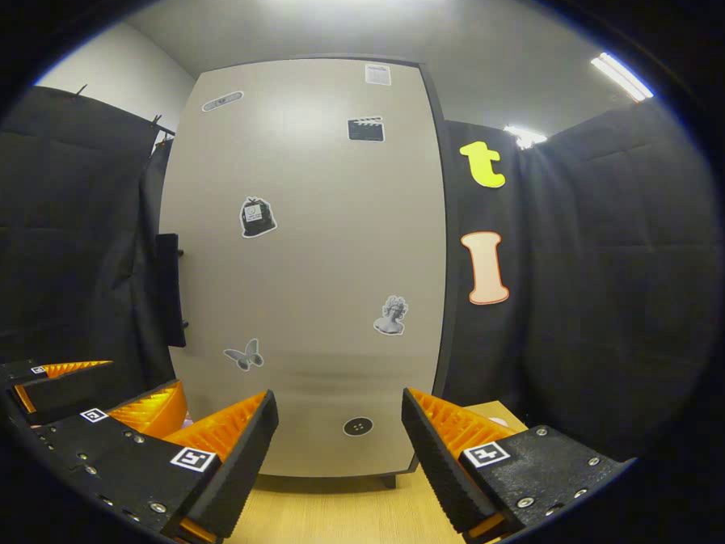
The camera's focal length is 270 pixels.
Quick one: depth of the bust seen at (392, 315)? Give it in inches. Use a full sentence.
Answer:
The distance from the camera to the bust seen at (392, 315) comes out to 11.5 in.
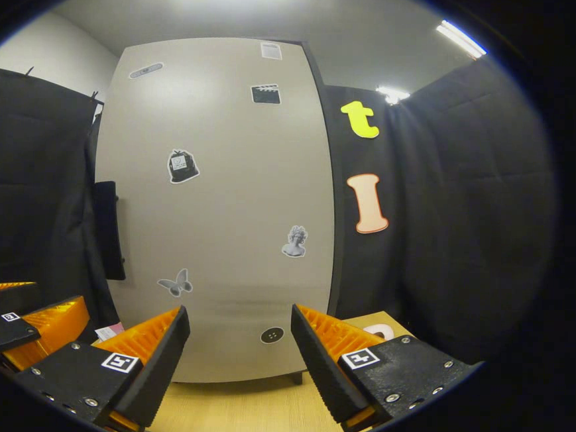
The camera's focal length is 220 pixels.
Quick one: depth of the cabinet door seen at (216, 222)? Give it in inches. Use a full sentence.
Answer:
The distance from the camera to the cabinet door seen at (216, 222) comes out to 10.3 in.
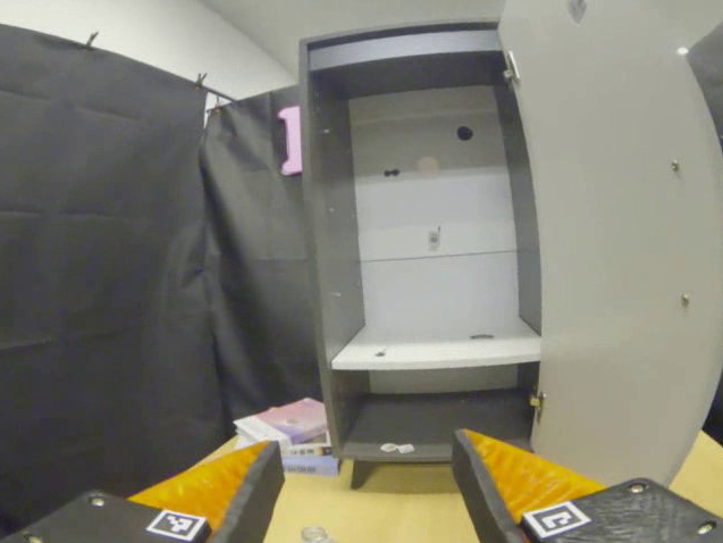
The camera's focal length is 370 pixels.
Quick one: depth of pixel (417, 192)? Give it in inches. Use a full sentence.
Answer:
The distance from the camera to pixel (417, 192) comes out to 32.3 in.
